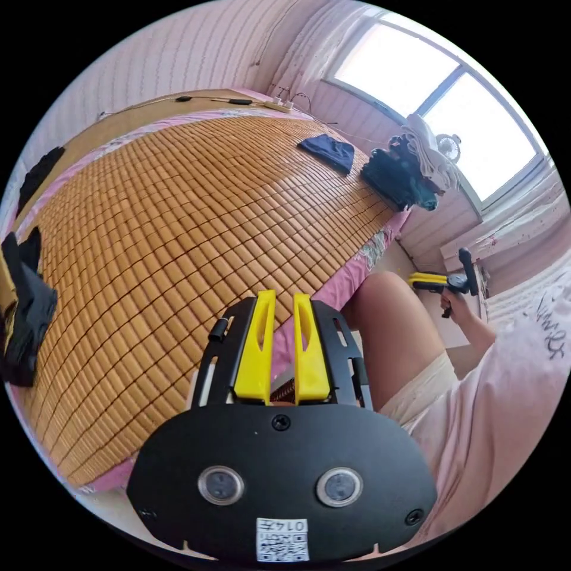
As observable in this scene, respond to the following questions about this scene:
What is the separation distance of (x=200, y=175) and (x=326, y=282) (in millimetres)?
427

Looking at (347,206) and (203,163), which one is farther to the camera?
(347,206)

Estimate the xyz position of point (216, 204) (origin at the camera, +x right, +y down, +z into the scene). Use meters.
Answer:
(-0.159, -0.195, 0.331)

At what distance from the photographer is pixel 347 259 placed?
0.400m

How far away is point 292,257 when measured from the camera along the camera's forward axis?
13.69 inches

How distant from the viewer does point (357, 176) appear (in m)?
0.637

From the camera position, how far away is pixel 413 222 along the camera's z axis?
4.502 feet

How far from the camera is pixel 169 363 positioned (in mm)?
206

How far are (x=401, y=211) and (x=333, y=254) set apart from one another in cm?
54.5

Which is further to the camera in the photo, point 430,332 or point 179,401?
point 430,332

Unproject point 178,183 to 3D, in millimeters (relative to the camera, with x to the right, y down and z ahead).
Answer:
(-274, -271, 317)

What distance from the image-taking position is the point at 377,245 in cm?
49.4

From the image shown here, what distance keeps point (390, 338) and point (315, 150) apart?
0.756m

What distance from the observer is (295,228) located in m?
0.379

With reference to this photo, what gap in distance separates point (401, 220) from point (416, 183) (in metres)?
0.212

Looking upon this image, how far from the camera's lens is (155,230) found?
26.1cm

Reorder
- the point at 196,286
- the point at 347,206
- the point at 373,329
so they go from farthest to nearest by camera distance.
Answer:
1. the point at 347,206
2. the point at 373,329
3. the point at 196,286

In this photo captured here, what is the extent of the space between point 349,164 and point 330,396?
2.842 feet

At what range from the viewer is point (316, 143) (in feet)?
1.891

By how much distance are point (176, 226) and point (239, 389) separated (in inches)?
13.55

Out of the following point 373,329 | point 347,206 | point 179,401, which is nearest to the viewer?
point 179,401

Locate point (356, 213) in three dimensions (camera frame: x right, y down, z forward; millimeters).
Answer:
(233, -261, 500)

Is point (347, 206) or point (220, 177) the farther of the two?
point (347, 206)
